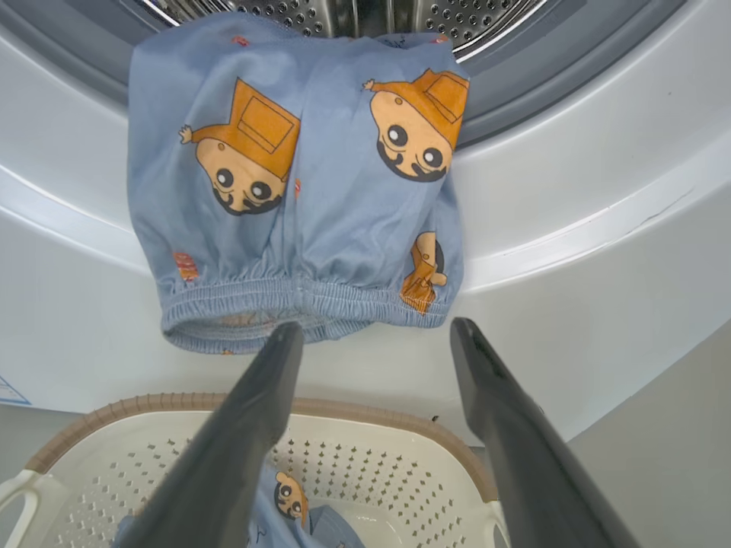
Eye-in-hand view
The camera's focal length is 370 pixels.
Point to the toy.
I can't see the toy here.
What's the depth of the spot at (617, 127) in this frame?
About 15.8 cm from the camera.
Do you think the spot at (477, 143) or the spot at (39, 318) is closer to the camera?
The spot at (477, 143), by the look of it.
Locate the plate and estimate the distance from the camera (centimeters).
I don't see any plate in this image.
